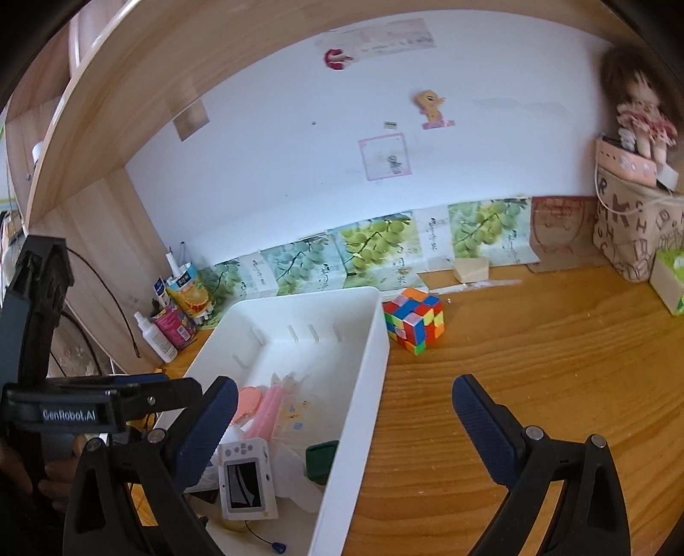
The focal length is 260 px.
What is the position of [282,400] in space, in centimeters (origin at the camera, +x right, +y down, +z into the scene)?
(-7.8, 12.0, 30.0)

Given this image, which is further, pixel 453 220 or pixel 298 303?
pixel 453 220

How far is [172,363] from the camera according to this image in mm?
483

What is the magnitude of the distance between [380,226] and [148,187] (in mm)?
541

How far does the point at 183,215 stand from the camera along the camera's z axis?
0.49 metres

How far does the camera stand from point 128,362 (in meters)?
0.41

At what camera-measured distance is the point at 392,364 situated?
322 mm

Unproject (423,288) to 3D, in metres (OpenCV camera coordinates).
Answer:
(0.124, -0.023, 0.413)

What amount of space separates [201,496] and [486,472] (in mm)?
313

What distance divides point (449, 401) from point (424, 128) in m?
0.38

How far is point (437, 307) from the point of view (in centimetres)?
30.6

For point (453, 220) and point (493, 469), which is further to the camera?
point (453, 220)

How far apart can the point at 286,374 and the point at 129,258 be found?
459 millimetres

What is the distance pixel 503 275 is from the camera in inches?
14.81

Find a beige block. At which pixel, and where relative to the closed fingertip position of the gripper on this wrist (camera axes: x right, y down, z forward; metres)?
(470, 270), offset (0.194, -0.088, 0.252)

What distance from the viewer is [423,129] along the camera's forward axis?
12.84 inches

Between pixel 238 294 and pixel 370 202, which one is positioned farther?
pixel 238 294

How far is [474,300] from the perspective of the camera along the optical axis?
0.36 meters

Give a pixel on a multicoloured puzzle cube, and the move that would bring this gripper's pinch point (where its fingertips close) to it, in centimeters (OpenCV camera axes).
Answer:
(413, 321), offset (7.5, -1.5, 16.4)
